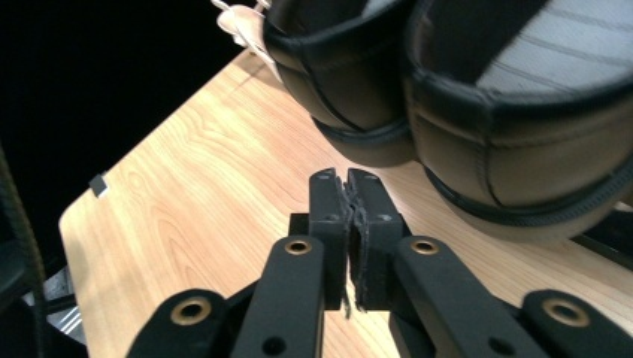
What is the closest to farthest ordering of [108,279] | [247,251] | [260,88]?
1. [247,251]
2. [108,279]
3. [260,88]

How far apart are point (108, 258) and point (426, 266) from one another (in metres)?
0.43

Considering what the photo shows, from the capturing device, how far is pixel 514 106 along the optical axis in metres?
0.08

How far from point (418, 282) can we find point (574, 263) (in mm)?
219

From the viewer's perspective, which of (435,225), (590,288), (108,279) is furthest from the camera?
(108,279)

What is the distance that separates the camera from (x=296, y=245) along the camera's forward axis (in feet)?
0.24

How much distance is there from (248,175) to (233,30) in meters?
0.22

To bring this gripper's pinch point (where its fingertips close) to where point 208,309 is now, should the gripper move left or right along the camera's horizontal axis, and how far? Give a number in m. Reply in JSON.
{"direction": "left", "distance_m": 0.027}

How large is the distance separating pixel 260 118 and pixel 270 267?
37.6cm

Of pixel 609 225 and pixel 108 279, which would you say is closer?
pixel 609 225

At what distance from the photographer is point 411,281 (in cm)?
6.3

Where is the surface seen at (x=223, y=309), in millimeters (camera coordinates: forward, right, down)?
(54, -16, 22)

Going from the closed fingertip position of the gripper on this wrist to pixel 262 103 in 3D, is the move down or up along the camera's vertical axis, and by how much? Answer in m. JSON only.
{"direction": "up", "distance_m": 0.108}

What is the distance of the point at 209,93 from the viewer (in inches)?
19.89

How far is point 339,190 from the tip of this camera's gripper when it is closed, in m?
0.02

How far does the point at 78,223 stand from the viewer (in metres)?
0.45

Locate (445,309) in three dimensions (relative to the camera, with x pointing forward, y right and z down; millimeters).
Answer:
(53, 21, 21)

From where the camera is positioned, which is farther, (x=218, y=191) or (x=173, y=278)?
(x=218, y=191)

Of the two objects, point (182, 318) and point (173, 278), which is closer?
point (182, 318)

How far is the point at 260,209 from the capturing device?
34.0cm

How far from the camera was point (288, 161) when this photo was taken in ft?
1.19

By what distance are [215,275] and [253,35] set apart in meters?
0.32

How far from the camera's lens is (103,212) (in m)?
0.44

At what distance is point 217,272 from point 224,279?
0.044 feet

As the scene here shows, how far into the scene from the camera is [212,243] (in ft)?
1.11

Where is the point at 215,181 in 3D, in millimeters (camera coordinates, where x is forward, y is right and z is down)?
(389, -120, 3)

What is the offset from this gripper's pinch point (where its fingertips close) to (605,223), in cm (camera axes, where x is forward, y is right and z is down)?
(9.7, 17.9, 2.2)
